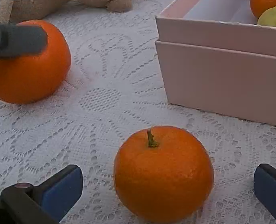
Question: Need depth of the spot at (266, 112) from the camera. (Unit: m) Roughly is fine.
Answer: 0.17

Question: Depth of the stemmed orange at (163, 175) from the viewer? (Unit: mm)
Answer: 127

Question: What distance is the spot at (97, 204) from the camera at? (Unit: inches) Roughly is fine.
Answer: 7

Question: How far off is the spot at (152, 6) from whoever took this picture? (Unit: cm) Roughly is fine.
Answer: 37

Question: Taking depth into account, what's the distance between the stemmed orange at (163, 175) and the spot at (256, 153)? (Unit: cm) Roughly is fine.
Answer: 7

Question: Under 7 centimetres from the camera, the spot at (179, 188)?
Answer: no

